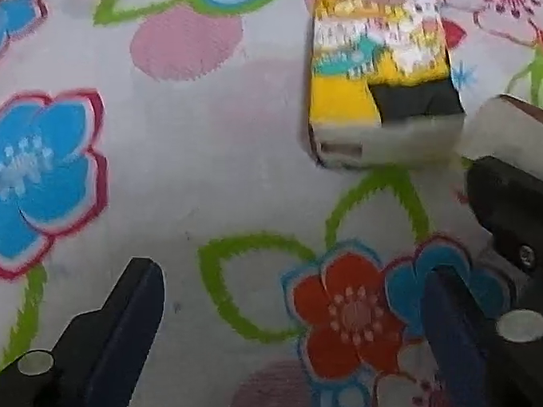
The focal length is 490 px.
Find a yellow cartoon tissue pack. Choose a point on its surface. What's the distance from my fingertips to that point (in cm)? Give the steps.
Where the fingertips would meet: pixel (287, 268), depth ≈ 13.1 cm
Yellow cartoon tissue pack: pixel (382, 92), depth ≈ 15.7 cm
Forward = object depth - fingertip depth = 15.7 - 13.1 = 2.6 cm
Right of the fingertips ≈ 3.1 cm
Down from the fingertips ≈ -5.0 cm
Distance = sqrt(forward^2 + right^2 + down^2) = sqrt(2.6^2 + 3.1^2 + (-5.0)^2) = 6.4 cm
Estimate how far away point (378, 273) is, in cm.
14.5
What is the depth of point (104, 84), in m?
0.205
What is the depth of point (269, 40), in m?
0.214
